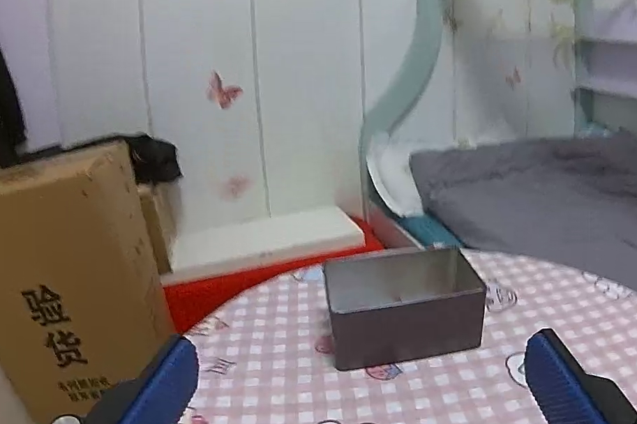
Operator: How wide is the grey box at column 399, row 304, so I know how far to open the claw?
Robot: Roughly 13.8 centimetres.
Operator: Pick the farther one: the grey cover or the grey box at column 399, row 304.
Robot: The grey cover.
